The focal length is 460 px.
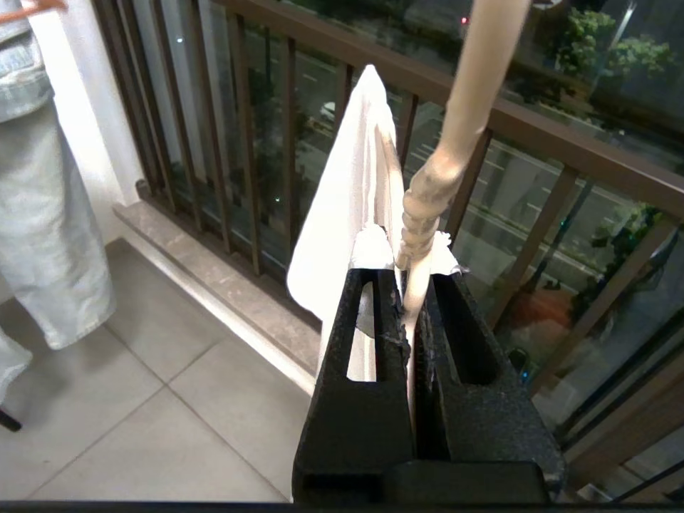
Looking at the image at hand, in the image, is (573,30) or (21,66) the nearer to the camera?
(573,30)

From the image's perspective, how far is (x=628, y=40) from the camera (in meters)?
0.495

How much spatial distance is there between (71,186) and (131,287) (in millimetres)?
806

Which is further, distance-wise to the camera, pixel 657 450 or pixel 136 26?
pixel 136 26

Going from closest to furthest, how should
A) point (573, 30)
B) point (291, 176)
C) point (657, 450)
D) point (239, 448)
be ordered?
1. point (573, 30)
2. point (657, 450)
3. point (291, 176)
4. point (239, 448)

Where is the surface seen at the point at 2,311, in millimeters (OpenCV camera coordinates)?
(-1177, 192, 1624)

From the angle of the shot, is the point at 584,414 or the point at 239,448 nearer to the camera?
the point at 584,414

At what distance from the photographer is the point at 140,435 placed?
4.500 feet

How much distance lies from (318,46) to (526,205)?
0.400m

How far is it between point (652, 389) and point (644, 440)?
0.481 ft

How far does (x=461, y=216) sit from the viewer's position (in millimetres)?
748

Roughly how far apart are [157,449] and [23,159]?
89.1cm

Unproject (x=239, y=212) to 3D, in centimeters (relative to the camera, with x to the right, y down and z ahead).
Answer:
(-28.7, -12.2, 129.1)

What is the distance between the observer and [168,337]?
1592mm

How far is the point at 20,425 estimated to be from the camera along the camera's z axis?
136.7 centimetres

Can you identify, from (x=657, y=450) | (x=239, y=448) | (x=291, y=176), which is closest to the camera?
(x=657, y=450)

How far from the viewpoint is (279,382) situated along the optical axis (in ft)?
4.868

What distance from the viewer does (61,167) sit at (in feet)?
3.039

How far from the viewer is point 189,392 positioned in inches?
57.56

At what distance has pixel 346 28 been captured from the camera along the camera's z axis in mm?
722

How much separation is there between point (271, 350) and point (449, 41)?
3.490 feet

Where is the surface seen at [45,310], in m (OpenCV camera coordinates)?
(-0.677, 0.123, 1.069)

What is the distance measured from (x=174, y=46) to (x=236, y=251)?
586mm
